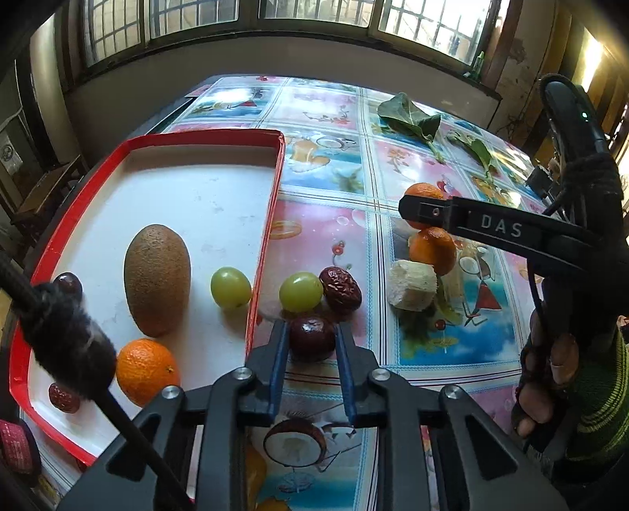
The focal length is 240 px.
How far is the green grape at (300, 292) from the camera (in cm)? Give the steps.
Physical size ≈ 2.5 cm
Endpoints: (280, 300), (321, 284)
Size in pixels = √((321 − 280)² + (300 − 284)²) = 44 px
Depth = focal length × physical size ÷ size in pixels = 240 × 2.5 ÷ 44 = 13.6 cm
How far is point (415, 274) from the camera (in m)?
0.133
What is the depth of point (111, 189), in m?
0.180
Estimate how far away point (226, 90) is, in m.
0.334
